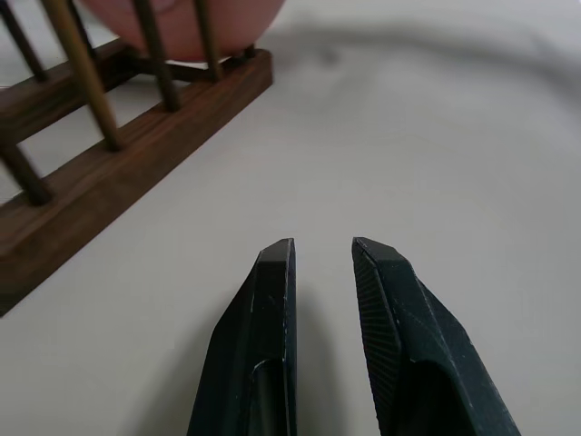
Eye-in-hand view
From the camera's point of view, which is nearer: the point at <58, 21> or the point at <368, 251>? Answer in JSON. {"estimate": "point at <368, 251>"}
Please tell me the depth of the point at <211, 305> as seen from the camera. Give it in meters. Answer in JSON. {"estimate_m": 0.111}
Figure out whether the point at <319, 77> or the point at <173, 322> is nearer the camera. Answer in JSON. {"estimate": "point at <173, 322>"}
